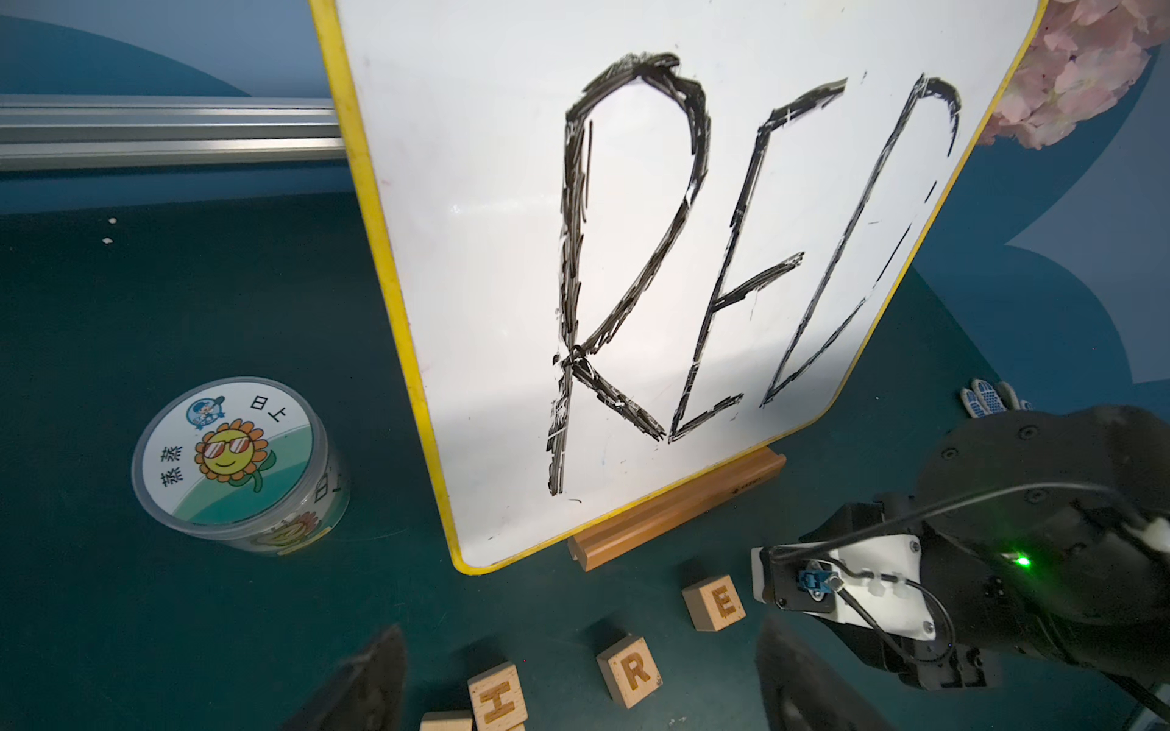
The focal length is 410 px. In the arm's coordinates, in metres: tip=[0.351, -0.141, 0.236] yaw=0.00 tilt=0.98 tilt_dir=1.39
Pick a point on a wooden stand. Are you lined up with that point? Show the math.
Wooden stand: pixel (677, 507)
Where the gripper would land if it went straight down: (496, 629)
Offset right in the image ≈ 0.118 m
Offset up in the image ≈ 0.072 m
Image right, in the arm's axes = (cos(yaw), sin(yaw)) = (cos(0.00), sin(0.00)) = (1.000, 0.000)
Image up, in the arm's axes = (-sin(yaw), cos(yaw)) = (0.000, 1.000)
Move = offset right × image right + offset up × image up = 0.118 × (1.000, 0.000) + 0.072 × (0.000, 1.000) = (0.118, 0.072) m
Goal = tip + move = (0.351, -0.141) + (0.118, 0.072) = (0.469, -0.069) m
Length of the move = √(0.118² + 0.072²) = 0.138 m
Lined up (within 0.02 m)? 0.138 ≥ 0.02, so no
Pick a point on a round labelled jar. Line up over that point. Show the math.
Round labelled jar: pixel (233, 461)
Where the gripper would land if it went straight down: (496, 629)
Offset right in the image ≈ -0.150 m
Offset up in the image ≈ 0.074 m
Image right, in the arm's axes = (cos(yaw), sin(yaw)) = (cos(0.00), sin(0.00)) = (1.000, 0.000)
Image up, in the arm's axes = (-sin(yaw), cos(yaw)) = (0.000, 1.000)
Move = offset right × image right + offset up × image up = -0.150 × (1.000, 0.000) + 0.074 × (0.000, 1.000) = (-0.150, 0.074) m
Goal = tip + move = (0.351, -0.141) + (-0.150, 0.074) = (0.201, -0.067) m
Length of the move = √((-0.150)² + 0.074²) = 0.167 m
Already lined up (within 0.02 m)? 0.167 ≥ 0.02, so no
